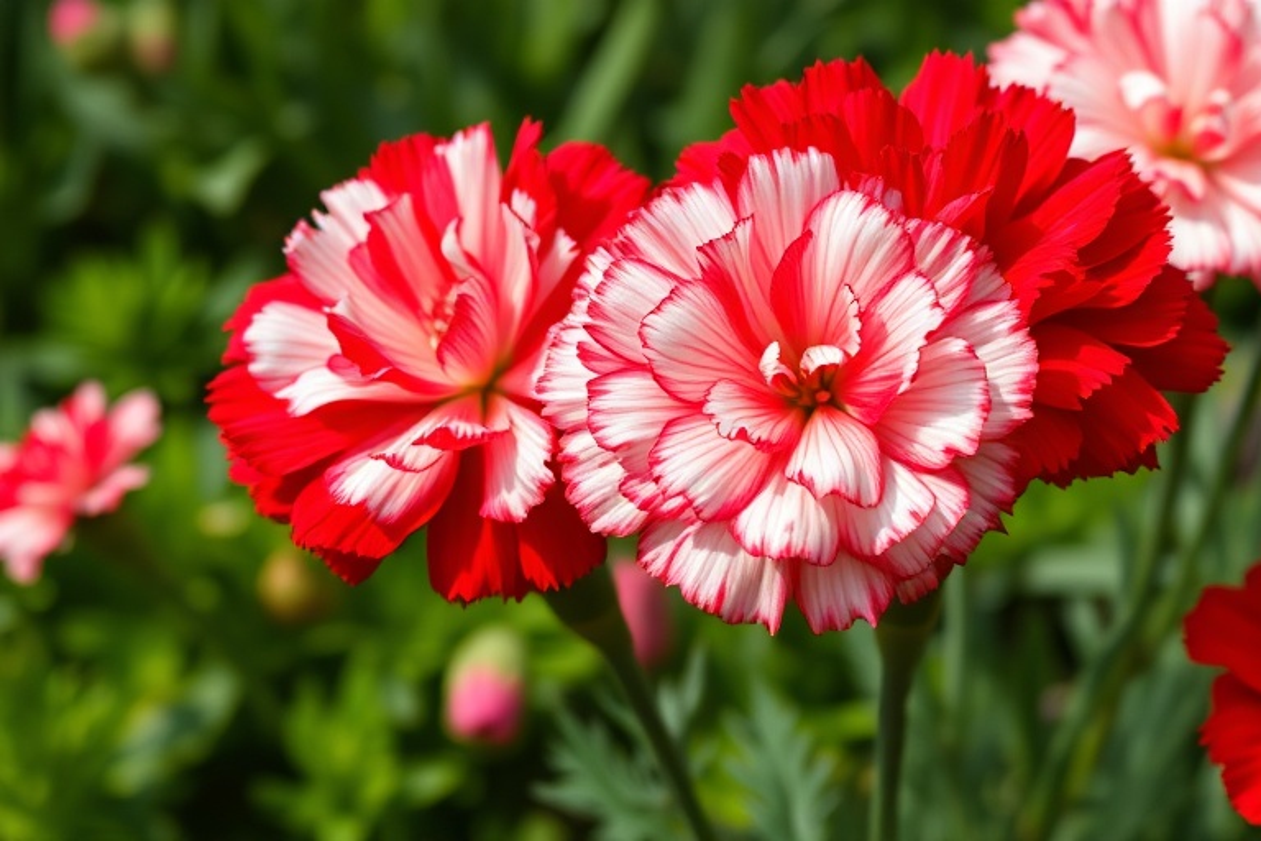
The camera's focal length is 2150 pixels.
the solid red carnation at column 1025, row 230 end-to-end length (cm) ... 6.5
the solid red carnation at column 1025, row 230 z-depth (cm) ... 27.8
